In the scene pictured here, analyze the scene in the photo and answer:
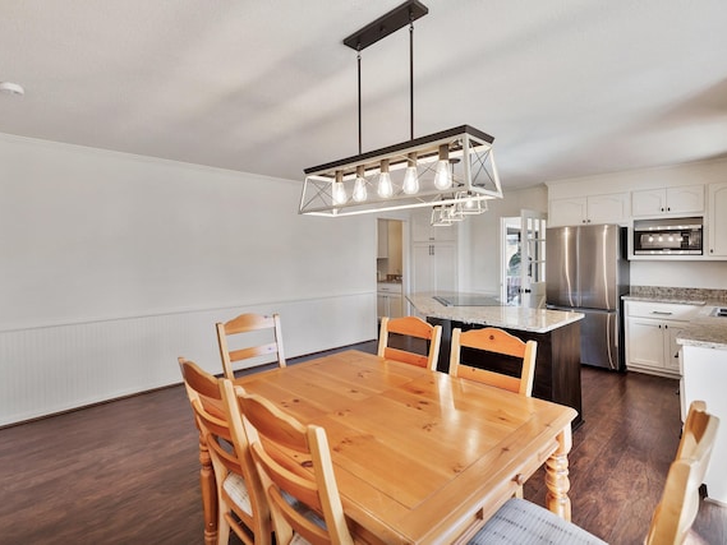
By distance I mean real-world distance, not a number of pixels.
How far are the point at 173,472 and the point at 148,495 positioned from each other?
24 centimetres

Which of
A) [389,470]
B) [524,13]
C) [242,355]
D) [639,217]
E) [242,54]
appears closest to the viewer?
[389,470]

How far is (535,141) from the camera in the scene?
333 centimetres

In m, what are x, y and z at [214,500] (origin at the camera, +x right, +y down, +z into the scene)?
(-0.66, 1.01, 1.69)

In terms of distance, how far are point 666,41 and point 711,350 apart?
5.48 ft

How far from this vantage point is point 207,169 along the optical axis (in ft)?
13.9

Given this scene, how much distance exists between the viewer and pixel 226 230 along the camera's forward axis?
4.43m

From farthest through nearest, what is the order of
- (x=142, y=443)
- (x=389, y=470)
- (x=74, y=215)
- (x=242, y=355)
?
(x=74, y=215) > (x=142, y=443) > (x=242, y=355) > (x=389, y=470)

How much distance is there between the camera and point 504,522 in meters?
1.28

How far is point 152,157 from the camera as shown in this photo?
3.82m

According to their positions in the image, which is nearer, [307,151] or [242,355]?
[242,355]

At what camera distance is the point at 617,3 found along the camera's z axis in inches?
61.2

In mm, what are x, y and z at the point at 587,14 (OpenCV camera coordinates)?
(947, -1092, 1627)

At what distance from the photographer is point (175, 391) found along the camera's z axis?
3.88 meters

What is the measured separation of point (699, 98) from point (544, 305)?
2.90 m

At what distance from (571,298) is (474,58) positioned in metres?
3.59

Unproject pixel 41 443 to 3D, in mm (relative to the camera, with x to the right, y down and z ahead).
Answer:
(-2387, 1269, 2842)

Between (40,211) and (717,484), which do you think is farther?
(40,211)

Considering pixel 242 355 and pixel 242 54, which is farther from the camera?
pixel 242 355

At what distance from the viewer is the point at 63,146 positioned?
11.0 feet

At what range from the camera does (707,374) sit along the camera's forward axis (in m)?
2.19

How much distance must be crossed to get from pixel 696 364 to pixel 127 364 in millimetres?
4514

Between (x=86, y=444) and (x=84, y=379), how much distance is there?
35.8 inches
